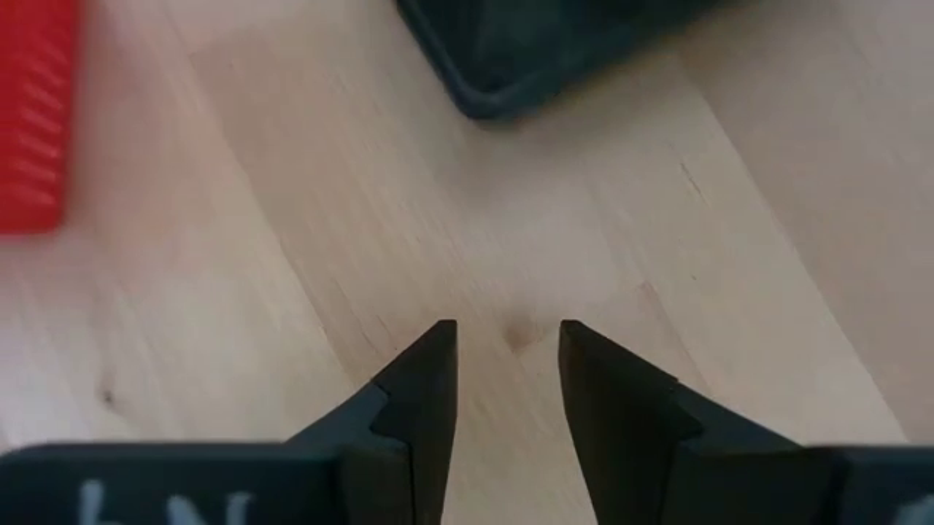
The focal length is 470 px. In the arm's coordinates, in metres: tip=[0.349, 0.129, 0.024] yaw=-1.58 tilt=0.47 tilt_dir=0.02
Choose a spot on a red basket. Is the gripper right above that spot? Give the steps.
Red basket: at (32, 117)
Where the gripper would land: (505, 338)
Error right in the image ≈ -0.131 m
Error up in the image ≈ 0.061 m
Image right, in the arm's axes = (cos(yaw), sin(yaw)) = (cos(-1.58), sin(-1.58)) = (-0.009, -1.000)
Image up, in the arm's axes = (-sin(yaw), cos(yaw)) = (1.000, -0.009)
Move = error right · image right + error up · image up = -0.131 · (-0.009, -1.000) + 0.061 · (1.000, -0.009) = (0.062, 0.130) m
Target = tip + move = (0.349, 0.129) + (0.062, 0.130) = (0.411, 0.259) m
Length of the move = √(0.062² + 0.130²) = 0.144 m
Lined up (within 0.02 m)? 0.144 ≥ 0.02, so no
